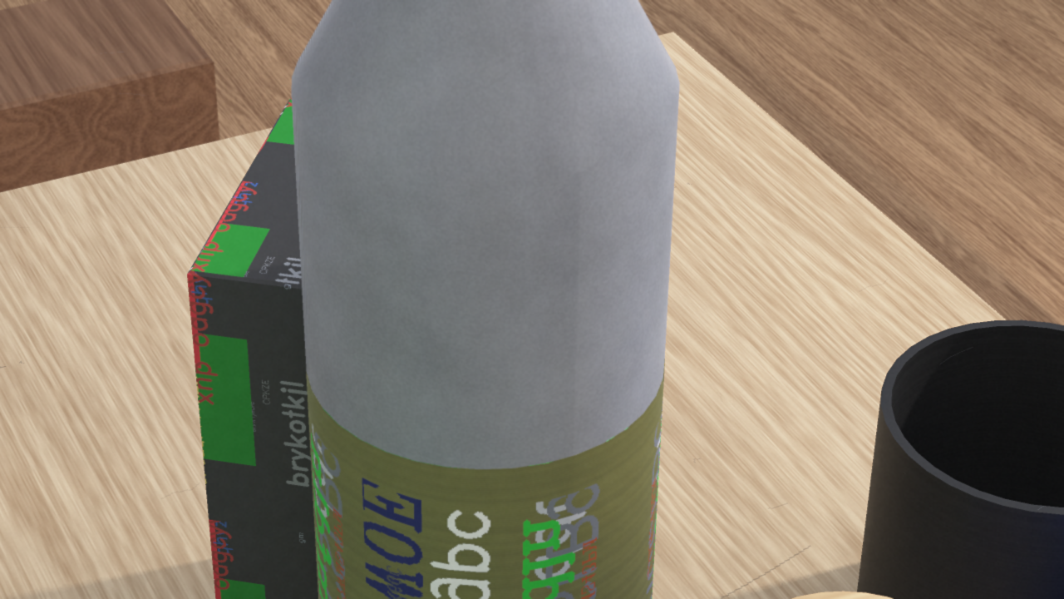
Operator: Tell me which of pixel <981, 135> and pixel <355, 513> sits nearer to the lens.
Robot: Pixel <355, 513>.
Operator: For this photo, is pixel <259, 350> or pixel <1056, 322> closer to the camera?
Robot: Pixel <259, 350>.
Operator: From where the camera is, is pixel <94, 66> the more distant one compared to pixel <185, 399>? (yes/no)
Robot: Yes.
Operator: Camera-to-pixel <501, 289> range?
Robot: Roughly 509 millimeters.
